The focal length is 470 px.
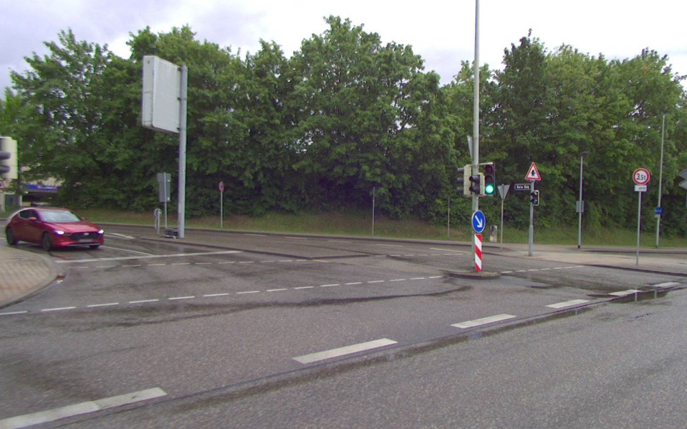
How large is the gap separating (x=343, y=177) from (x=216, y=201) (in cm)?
961

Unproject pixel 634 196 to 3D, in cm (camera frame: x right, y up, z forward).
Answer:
(2547, 154, 4066)

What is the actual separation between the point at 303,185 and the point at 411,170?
8.49m

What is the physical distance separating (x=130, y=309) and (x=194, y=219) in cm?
2820

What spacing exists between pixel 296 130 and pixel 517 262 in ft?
65.3

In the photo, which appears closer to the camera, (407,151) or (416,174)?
(407,151)

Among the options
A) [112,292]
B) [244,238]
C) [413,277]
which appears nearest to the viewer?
[112,292]

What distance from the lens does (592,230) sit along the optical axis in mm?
39903

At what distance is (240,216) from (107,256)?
20.4m

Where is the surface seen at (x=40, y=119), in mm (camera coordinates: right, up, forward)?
(-24670, 7424, 38956)

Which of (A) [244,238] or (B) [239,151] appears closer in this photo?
(A) [244,238]

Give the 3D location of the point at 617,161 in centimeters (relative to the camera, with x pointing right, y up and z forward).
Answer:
(2430, 449, 4124)

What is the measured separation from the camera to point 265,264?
1444 centimetres

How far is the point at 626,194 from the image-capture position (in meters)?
40.6

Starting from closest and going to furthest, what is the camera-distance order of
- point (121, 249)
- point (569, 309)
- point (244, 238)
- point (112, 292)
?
point (569, 309), point (112, 292), point (121, 249), point (244, 238)

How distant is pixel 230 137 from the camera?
3210 centimetres

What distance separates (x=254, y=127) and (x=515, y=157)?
20.1 metres

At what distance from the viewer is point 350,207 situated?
36.7 m

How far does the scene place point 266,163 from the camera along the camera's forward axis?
109ft

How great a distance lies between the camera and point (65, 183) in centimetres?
3723

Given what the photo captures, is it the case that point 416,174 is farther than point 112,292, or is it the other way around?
point 416,174

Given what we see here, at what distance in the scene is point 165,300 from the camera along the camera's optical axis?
28.5 feet

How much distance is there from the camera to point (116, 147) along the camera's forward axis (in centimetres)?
3543
